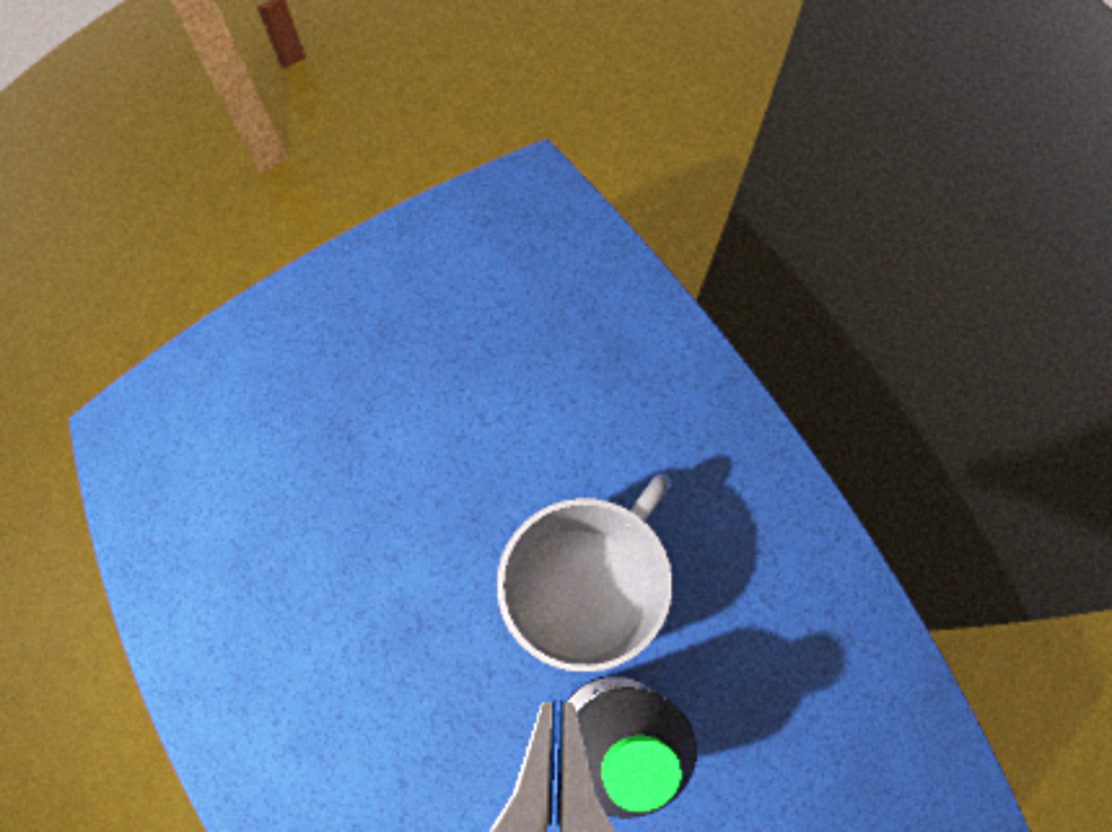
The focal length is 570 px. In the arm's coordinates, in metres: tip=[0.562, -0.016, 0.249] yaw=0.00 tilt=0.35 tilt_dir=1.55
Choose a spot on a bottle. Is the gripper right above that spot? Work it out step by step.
Bottle: at (633, 760)
Going straight down, the gripper lands at: (557, 671)
Offset right in the image: about 0.031 m
Offset up in the image: about -0.027 m
Image right, in the arm's axes = (cos(yaw), sin(yaw)) = (cos(0.00), sin(0.00)) = (1.000, 0.000)
Image up, in the arm's axes = (-sin(yaw), cos(yaw)) = (0.000, 1.000)
Move = offset right * image right + offset up * image up = 0.031 * (1.000, 0.000) + (-0.027) * (0.000, 1.000) = (0.031, -0.027) m
Goal = tip + move = (0.562, -0.016) + (0.031, -0.027) = (0.593, -0.043) m
Length of the move = sqrt(0.031^2 + (-0.027)^2) = 0.041 m
Lined up (within 0.02 m)? 0.041 >= 0.02, so no
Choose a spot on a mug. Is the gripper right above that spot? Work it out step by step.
Mug: at (587, 581)
Going straight down, the gripper lands at: (557, 671)
Offset right in the image: about 0.017 m
Offset up in the image: about 0.056 m
Image right, in the arm's axes = (cos(yaw), sin(yaw)) = (cos(0.00), sin(0.00)) = (1.000, 0.000)
Image up, in the arm's axes = (-sin(yaw), cos(yaw)) = (0.000, 1.000)
Move = offset right * image right + offset up * image up = 0.017 * (1.000, 0.000) + 0.056 * (0.000, 1.000) = (0.017, 0.056) m
Goal = tip + move = (0.562, -0.016) + (0.017, 0.056) = (0.579, 0.040) m
Length of the move = sqrt(0.017^2 + 0.056^2) = 0.059 m
Lined up (within 0.02 m)? 0.059 >= 0.02, so no
